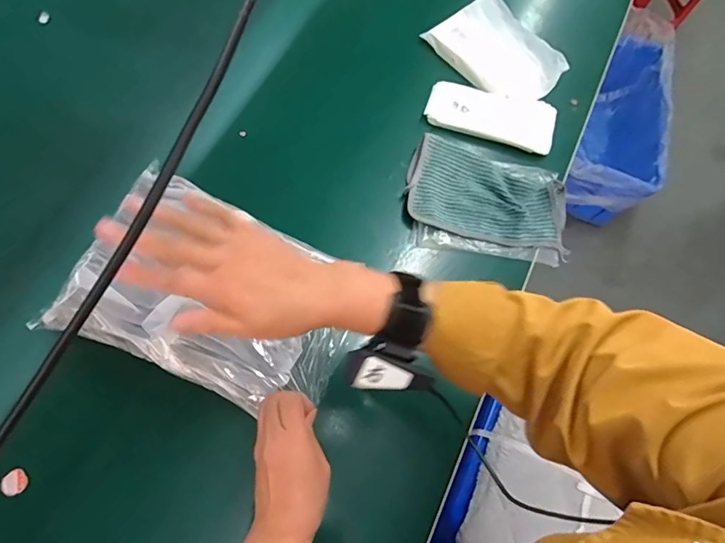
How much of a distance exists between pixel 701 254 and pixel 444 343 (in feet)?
5.78

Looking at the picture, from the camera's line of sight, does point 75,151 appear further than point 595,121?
No

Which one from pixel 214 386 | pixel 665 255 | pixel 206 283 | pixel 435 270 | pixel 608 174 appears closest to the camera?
pixel 206 283

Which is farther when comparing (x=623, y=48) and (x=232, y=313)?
(x=623, y=48)

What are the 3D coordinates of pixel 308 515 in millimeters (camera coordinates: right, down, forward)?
(-45, 201, 370)

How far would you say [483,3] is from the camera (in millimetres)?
750

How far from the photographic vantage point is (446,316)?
0.36 m

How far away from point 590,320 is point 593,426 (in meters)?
0.07

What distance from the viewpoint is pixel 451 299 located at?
363mm

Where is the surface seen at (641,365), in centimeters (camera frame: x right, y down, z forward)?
(17.6, 6.0, 29.6)

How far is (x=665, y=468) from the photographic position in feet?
0.83

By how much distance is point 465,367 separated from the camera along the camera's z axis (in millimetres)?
362

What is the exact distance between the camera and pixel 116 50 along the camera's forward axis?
0.73m

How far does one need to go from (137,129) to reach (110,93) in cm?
7.9

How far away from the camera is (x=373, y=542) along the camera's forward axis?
505mm

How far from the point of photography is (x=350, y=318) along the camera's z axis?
34.8cm

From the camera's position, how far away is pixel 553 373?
33.6cm

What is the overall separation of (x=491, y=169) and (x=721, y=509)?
0.51 m

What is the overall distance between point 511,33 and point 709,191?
1401 mm

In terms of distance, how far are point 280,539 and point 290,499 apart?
2.9 centimetres

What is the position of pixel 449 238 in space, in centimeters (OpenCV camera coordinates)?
(11.5, -4.3, 61.7)

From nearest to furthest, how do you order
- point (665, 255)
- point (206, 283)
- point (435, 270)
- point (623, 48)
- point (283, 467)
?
1. point (206, 283)
2. point (283, 467)
3. point (435, 270)
4. point (623, 48)
5. point (665, 255)

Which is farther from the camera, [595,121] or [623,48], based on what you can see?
[595,121]
